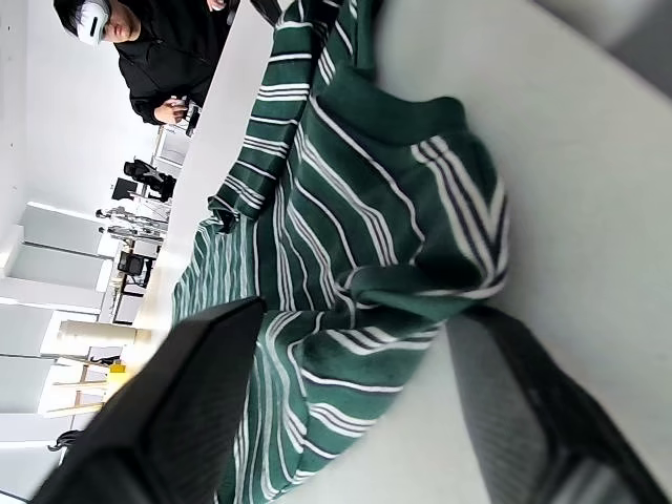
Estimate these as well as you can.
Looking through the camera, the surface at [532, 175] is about 0.10 m away.
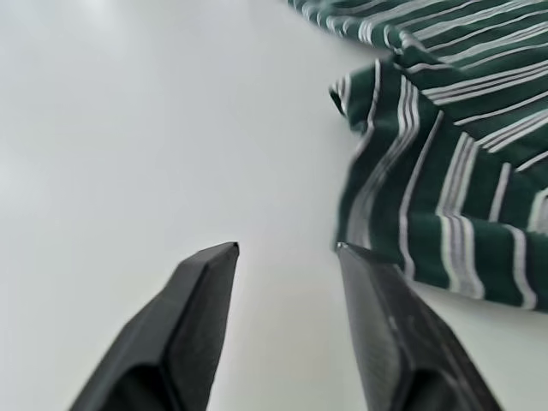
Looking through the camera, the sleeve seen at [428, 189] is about 0.15 m away.
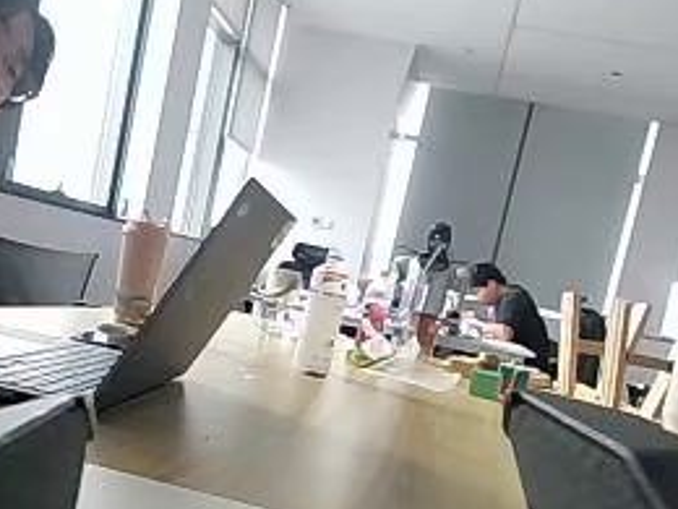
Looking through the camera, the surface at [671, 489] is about 0.07 m away.
